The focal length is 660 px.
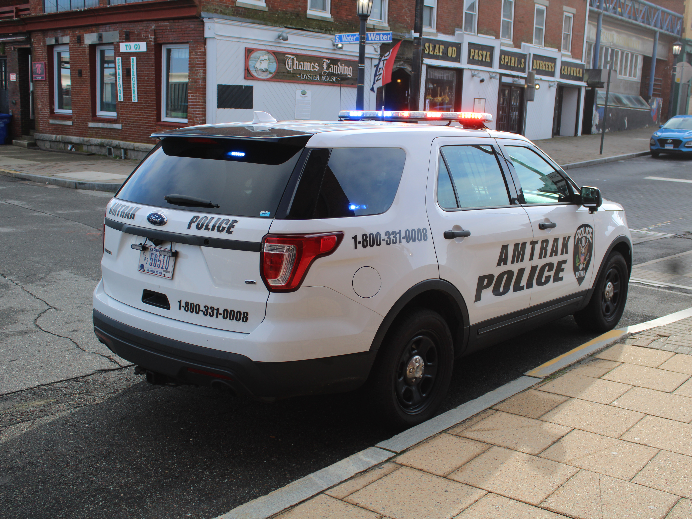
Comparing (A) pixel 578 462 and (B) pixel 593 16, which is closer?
(A) pixel 578 462

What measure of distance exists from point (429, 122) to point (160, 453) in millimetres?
3323

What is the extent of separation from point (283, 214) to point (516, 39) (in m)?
28.1

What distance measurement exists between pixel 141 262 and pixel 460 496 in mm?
2115

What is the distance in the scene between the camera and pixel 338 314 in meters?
3.40

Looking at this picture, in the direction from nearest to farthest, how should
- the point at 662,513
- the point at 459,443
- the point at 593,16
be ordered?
the point at 662,513, the point at 459,443, the point at 593,16

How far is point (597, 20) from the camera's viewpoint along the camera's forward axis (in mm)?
35009

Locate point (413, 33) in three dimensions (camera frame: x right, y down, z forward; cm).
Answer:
(243, -818, 2371)

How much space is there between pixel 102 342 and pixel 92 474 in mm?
848

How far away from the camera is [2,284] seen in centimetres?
693

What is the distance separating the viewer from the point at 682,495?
3013 mm

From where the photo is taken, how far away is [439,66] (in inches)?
995

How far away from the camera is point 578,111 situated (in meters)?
33.2

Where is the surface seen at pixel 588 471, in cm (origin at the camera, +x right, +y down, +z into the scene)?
(121, 105, 325)

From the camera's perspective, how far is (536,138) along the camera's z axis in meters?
30.2

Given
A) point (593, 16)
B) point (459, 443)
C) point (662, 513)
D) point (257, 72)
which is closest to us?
point (662, 513)

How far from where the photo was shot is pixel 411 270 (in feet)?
12.2

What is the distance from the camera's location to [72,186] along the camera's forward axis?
15.4m

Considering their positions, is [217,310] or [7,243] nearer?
[217,310]

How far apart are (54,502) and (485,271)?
2.81 m

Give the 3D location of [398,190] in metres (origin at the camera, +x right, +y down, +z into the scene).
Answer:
(0.30, -0.40, 3.79)

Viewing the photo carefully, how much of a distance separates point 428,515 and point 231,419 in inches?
65.0
